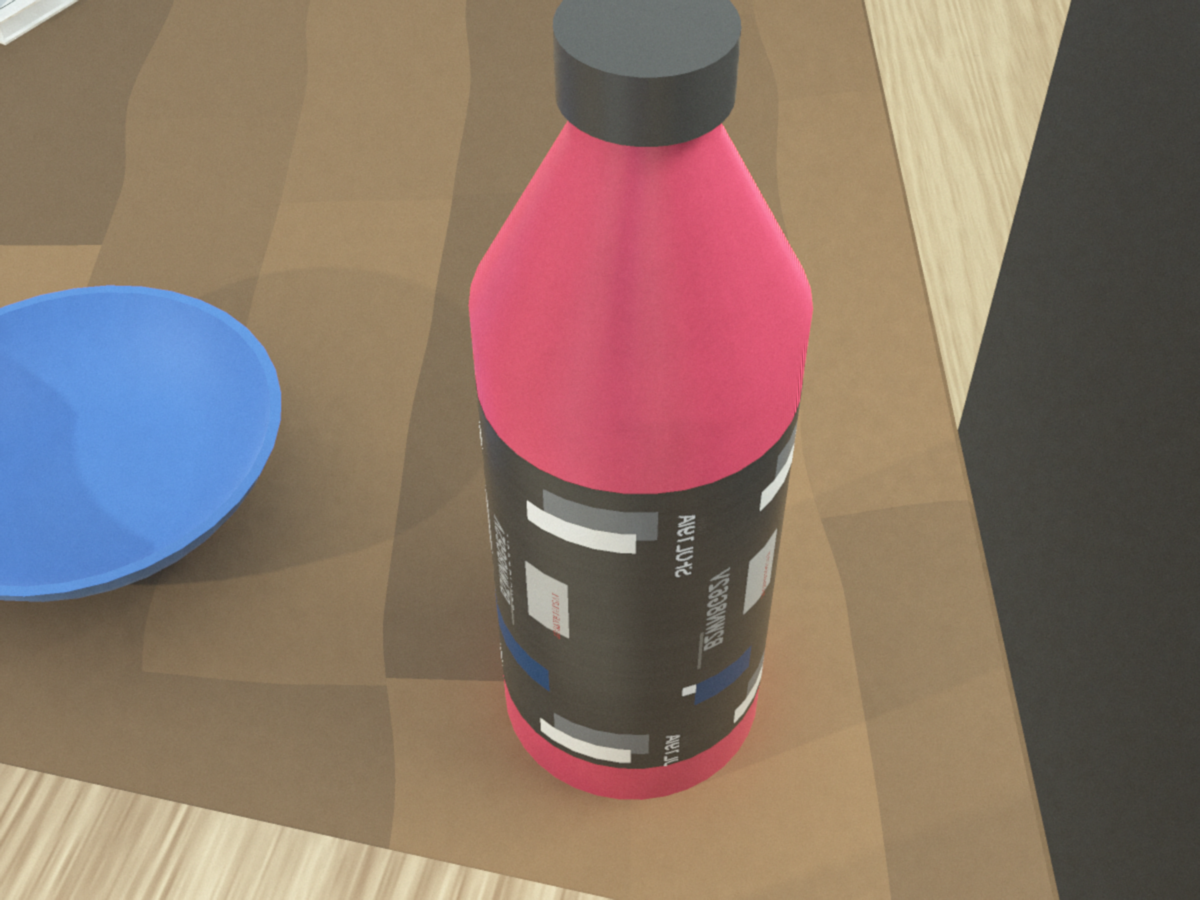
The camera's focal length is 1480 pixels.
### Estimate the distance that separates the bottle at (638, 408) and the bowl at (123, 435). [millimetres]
229

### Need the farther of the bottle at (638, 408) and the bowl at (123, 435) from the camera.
bowl

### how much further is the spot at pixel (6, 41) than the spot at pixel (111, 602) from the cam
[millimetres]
177

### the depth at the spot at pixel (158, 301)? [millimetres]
437

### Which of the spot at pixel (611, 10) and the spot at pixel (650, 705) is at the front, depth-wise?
spot at pixel (611, 10)

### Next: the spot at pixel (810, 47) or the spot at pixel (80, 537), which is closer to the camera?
spot at pixel (80, 537)

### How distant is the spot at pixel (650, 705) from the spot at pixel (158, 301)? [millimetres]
206

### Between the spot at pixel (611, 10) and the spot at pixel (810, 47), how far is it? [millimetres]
354

